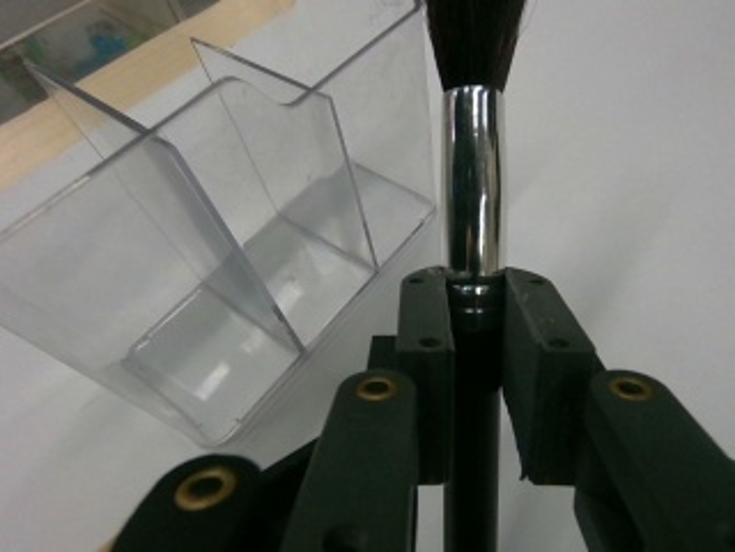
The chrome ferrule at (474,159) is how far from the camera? ~8.4 cm
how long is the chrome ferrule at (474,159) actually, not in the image ~3.3 cm
